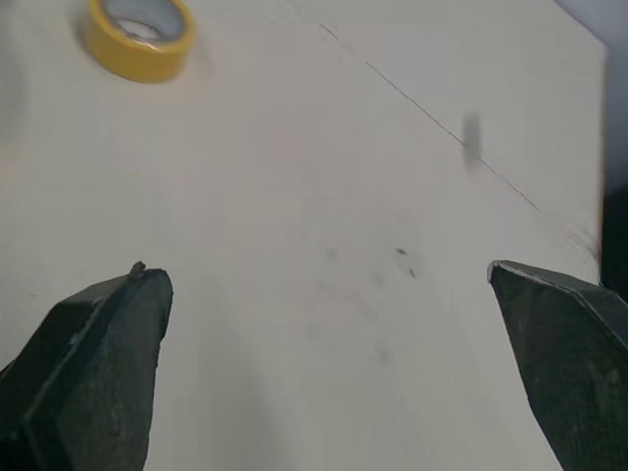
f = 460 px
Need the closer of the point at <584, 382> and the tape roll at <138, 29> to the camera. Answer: the point at <584, 382>
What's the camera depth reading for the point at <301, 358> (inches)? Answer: 7.1 in
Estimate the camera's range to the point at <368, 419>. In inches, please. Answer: 7.1 in
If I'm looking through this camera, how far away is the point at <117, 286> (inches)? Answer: 3.1 in
